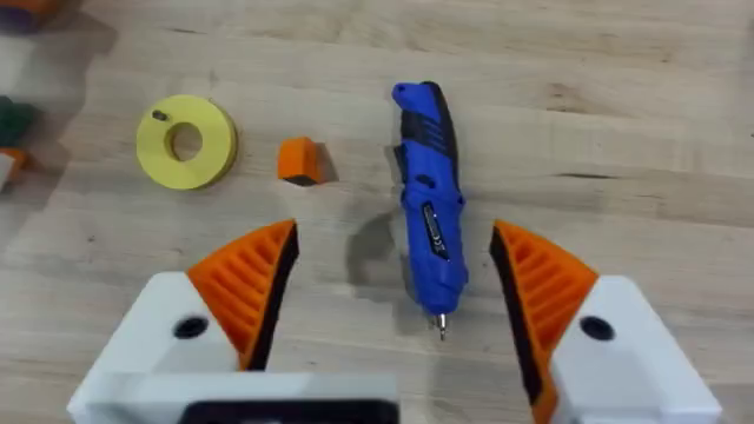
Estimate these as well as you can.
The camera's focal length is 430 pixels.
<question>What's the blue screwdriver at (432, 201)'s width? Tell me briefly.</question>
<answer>Close to 52 mm.</answer>
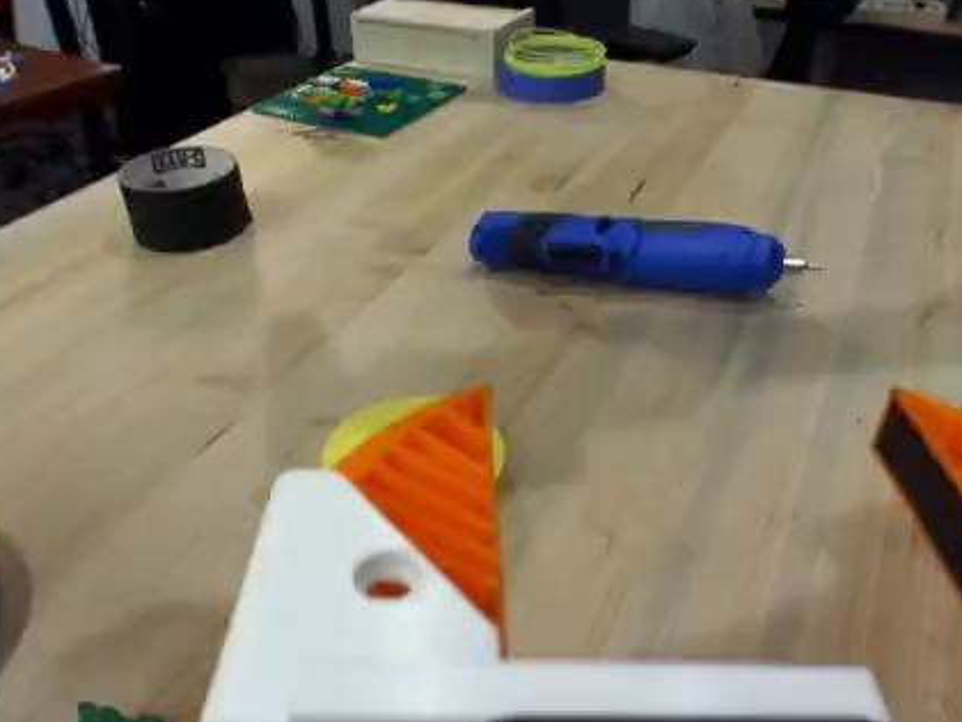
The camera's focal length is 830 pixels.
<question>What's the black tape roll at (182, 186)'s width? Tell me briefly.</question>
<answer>Close to 82 mm.</answer>
